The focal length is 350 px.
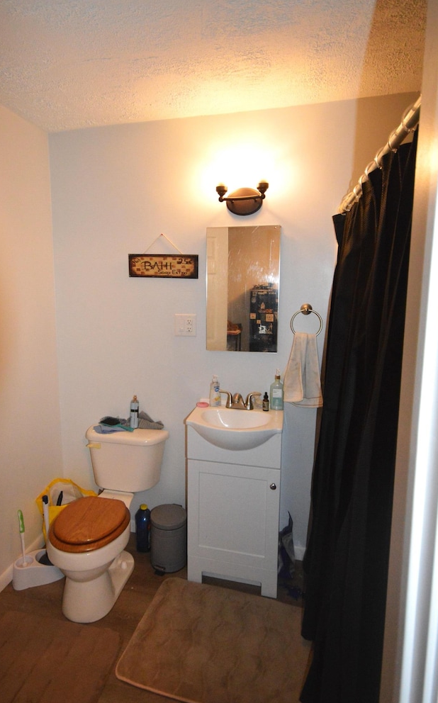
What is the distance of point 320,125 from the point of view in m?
1.80

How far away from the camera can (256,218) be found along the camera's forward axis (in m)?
1.94

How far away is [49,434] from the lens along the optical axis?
7.23 feet

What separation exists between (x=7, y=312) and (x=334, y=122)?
1930 mm

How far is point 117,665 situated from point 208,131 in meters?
2.58

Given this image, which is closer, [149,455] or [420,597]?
[420,597]

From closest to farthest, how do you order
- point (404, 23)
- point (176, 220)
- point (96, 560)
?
point (404, 23)
point (96, 560)
point (176, 220)

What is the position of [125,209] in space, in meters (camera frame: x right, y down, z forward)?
(-0.55, -0.83, 2.07)

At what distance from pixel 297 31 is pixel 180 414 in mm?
1847

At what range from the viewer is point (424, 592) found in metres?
0.49

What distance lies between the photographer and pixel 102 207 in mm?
2091

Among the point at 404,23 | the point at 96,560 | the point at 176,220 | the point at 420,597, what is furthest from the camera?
the point at 176,220

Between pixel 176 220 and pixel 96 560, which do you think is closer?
pixel 96 560

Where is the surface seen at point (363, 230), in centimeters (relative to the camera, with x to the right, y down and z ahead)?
(48, -40, 118)

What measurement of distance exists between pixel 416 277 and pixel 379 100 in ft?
5.47

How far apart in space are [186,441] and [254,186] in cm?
151

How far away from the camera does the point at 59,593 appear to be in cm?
185

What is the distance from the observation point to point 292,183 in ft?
6.12

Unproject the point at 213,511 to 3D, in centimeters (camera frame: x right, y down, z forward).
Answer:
(-3, 84, 185)

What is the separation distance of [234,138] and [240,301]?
0.87 m

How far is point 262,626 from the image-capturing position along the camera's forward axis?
1670mm

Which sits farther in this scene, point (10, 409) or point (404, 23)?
point (10, 409)

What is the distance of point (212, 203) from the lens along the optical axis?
77.5 inches
